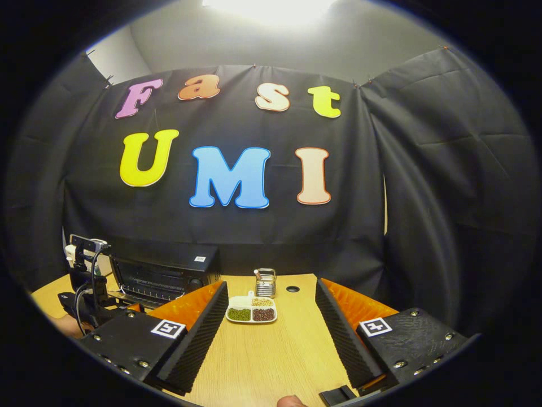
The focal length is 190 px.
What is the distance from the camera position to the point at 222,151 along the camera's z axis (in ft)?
2.454

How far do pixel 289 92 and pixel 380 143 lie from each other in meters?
0.601

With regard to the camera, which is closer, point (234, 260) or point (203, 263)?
point (203, 263)

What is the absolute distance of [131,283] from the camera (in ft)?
1.398

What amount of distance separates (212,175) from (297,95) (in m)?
0.697

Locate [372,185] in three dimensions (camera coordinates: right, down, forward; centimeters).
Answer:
(50.9, -10.4, 80.6)

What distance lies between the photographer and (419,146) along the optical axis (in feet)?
1.933

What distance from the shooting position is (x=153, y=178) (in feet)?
2.266

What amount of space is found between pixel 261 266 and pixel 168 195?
540mm

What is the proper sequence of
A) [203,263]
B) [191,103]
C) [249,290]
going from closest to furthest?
[203,263] → [249,290] → [191,103]

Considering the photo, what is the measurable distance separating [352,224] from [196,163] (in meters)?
0.782

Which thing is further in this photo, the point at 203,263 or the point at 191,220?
the point at 191,220

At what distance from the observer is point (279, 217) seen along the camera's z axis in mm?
760

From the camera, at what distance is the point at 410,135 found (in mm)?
624

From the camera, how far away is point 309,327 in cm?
38.7

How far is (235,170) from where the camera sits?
745 millimetres

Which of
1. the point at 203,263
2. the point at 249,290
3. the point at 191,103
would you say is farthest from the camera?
the point at 191,103

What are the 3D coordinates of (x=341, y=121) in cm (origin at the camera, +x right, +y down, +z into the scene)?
(39.3, -51.7, 85.9)

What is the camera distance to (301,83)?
874 mm

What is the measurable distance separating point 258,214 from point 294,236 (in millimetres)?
185

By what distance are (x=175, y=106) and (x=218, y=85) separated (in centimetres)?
28.2

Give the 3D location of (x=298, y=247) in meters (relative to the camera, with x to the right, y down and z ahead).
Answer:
(0.124, 0.219, 0.772)

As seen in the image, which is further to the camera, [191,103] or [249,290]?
[191,103]
